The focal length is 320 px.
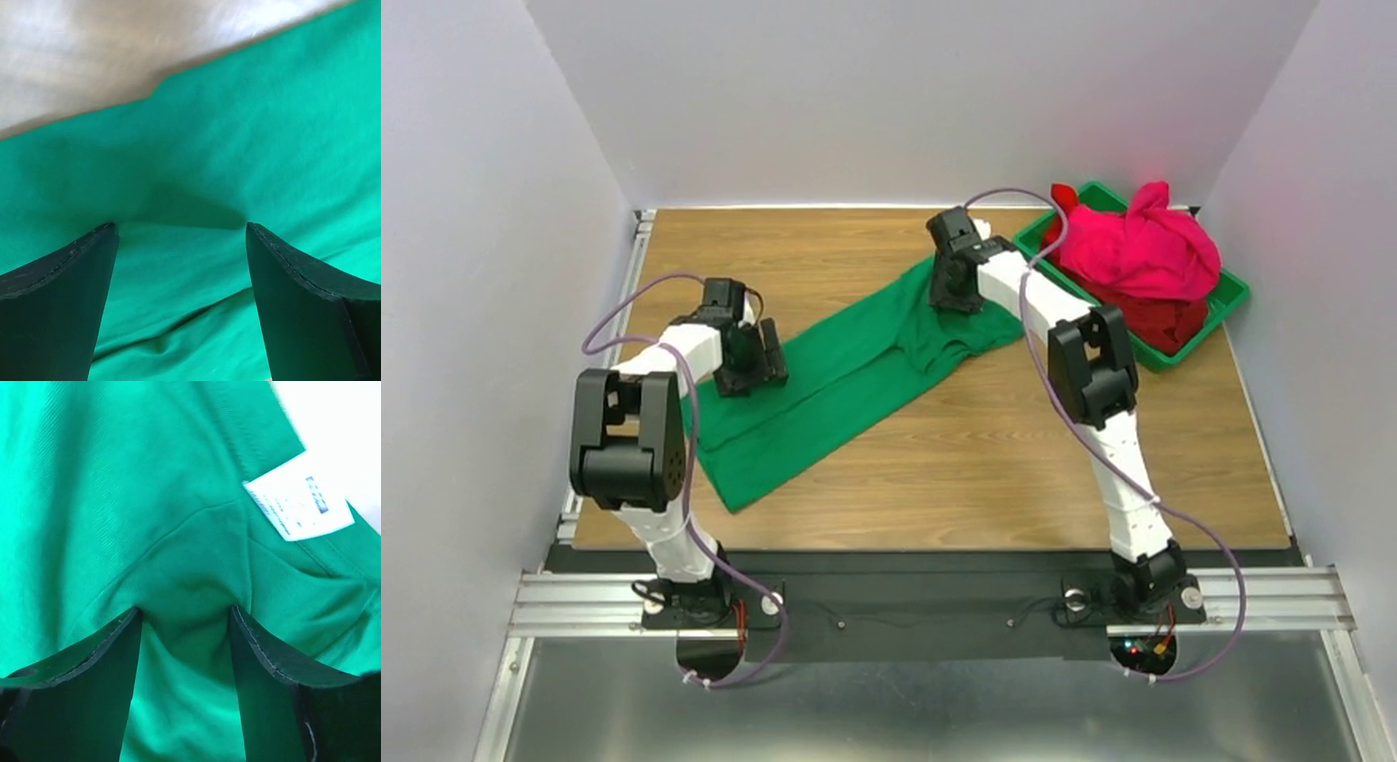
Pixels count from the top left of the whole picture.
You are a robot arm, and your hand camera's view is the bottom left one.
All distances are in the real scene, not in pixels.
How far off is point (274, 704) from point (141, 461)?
103 millimetres

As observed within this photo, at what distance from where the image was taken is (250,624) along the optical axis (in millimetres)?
117

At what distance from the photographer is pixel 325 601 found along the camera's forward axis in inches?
5.43

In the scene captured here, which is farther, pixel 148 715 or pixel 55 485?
pixel 148 715

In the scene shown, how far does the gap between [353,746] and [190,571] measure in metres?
0.10

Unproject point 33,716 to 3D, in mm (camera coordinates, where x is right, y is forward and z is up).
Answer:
(-27, 53, -25)

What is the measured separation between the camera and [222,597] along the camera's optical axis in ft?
0.47

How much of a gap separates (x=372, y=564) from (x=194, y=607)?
0.260 feet

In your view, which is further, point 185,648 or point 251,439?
point 185,648

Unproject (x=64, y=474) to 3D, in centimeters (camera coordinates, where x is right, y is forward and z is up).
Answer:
(-5.2, 12.9, 3.9)

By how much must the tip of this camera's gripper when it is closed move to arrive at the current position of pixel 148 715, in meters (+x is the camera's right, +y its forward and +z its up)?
(-0.018, 0.008, -0.052)

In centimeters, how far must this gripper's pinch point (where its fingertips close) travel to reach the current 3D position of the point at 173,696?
4.2

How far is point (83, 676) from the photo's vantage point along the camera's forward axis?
0.07 m

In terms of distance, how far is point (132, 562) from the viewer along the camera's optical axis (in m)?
0.14

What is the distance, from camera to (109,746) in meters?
0.09

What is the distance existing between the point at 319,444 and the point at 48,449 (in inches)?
4.21

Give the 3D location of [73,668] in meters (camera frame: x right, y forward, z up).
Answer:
(-0.029, 0.079, -0.024)

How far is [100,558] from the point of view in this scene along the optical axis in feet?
0.46

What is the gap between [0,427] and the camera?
12.6cm

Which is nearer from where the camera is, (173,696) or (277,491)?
(277,491)

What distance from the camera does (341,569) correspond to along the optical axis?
0.14 metres

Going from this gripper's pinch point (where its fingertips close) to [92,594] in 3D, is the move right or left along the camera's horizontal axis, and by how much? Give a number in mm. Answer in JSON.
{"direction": "left", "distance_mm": 42}

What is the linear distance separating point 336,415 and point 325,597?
74 millimetres

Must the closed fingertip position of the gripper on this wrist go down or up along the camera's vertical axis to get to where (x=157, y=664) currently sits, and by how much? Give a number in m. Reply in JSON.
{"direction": "down", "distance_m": 0.024}

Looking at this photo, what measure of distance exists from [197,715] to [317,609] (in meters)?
0.08
